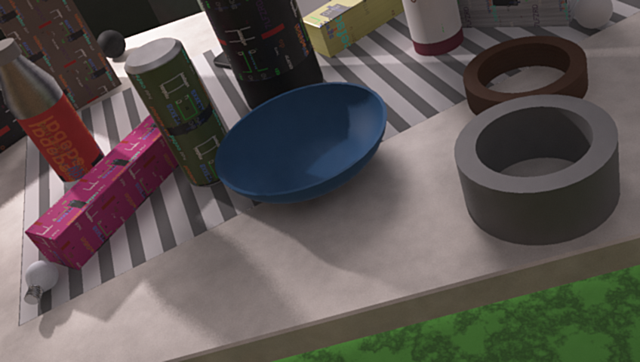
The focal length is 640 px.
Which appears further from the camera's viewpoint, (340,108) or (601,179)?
(340,108)

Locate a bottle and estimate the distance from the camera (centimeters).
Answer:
[47,115], 61.2 centimeters

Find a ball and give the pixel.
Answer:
(112, 44)

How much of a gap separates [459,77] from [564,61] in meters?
0.096

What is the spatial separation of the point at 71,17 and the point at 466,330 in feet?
2.978

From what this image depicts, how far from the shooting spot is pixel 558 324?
3.952 ft

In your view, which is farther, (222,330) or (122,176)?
(122,176)

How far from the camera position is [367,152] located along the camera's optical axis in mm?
495

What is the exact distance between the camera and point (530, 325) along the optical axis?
122.2cm

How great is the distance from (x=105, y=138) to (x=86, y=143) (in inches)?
3.74

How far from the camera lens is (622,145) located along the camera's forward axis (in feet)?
1.542

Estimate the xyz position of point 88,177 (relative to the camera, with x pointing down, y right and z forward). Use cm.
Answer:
(-0.3, -21.8, 60.2)

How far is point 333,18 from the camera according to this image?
70.0 centimetres

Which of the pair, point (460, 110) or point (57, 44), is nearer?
point (460, 110)

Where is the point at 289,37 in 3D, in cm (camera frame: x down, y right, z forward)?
(-14.1, -3.0, 62.5)

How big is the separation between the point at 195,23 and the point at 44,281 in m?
0.508

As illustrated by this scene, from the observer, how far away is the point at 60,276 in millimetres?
565

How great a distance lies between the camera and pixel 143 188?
24.03 inches

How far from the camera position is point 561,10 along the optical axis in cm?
60.6

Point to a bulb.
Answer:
[39, 280]
